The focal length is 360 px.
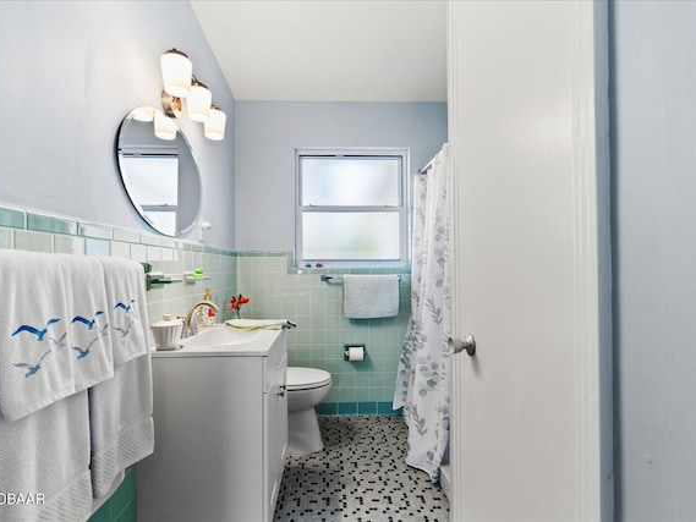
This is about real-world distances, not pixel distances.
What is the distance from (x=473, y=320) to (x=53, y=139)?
1.12 m

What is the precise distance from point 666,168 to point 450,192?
0.64 m

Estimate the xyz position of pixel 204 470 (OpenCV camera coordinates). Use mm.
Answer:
(-495, 722, 1244)

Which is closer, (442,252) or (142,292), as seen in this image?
(142,292)

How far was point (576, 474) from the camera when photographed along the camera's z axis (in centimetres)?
52

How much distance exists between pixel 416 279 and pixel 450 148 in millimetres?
1535

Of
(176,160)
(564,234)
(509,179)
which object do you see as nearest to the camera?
(564,234)

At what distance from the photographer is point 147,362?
1010mm

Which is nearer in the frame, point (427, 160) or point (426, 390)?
point (426, 390)

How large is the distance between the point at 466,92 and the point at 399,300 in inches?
76.1

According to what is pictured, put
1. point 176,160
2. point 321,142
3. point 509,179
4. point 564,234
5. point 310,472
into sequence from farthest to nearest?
point 321,142, point 310,472, point 176,160, point 509,179, point 564,234

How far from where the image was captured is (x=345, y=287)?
103 inches

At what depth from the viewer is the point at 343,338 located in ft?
8.84

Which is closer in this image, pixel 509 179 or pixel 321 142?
pixel 509 179

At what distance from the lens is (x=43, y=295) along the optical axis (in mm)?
665

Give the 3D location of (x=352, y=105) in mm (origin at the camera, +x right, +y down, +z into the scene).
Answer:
(34, -1167, 2736)

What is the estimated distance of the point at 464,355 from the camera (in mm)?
937

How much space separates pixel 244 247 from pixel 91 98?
171cm

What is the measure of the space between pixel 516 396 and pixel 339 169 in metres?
2.42

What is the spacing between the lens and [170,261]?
154cm

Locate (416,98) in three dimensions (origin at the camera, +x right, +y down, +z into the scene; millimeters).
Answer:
(503, -1202, 2703)

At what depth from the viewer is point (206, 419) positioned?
1234 millimetres

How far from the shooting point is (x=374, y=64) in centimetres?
228
